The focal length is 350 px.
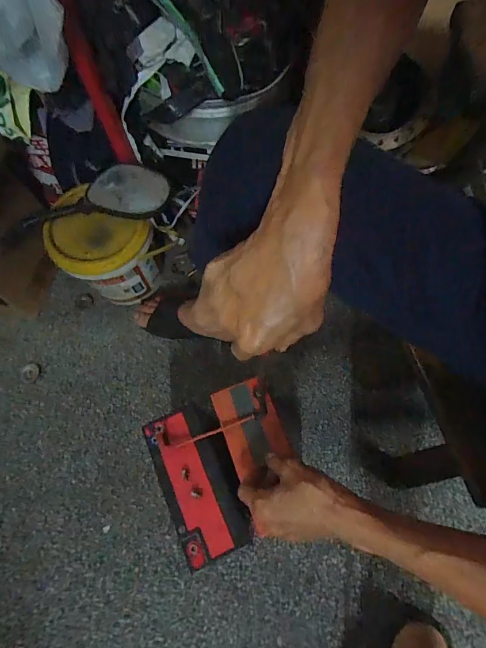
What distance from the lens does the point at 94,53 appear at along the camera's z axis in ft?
1.465

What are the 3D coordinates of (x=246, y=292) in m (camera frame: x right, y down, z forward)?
(0.002, -0.021, 0.235)

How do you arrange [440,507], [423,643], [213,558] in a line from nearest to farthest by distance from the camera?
[213,558] → [423,643] → [440,507]

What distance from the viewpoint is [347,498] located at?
0.312 meters

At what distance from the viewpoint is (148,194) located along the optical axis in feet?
1.823

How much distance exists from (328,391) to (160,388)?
0.304 m

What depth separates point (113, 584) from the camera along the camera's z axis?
526mm

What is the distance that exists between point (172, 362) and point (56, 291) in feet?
0.941

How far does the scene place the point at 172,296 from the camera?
0.682 meters

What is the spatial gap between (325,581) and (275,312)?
0.498 metres

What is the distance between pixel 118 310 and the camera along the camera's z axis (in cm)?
69.8

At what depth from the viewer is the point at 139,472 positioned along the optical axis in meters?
0.588

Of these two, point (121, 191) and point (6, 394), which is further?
point (6, 394)

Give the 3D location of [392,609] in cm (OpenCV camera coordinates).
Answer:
(21.3, 40.8, 49.2)

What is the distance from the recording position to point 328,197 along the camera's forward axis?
20.8 cm

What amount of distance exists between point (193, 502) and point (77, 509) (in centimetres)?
27.5

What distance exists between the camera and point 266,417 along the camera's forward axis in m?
0.449

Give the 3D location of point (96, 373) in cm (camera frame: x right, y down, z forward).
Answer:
(-27.5, 9.3, 65.7)

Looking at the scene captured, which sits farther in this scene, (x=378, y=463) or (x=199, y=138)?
(x=378, y=463)

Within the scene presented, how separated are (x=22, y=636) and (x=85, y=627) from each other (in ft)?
0.295

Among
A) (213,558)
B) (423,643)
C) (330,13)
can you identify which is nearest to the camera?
(330,13)

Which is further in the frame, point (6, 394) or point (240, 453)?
point (6, 394)

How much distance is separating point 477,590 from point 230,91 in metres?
0.536
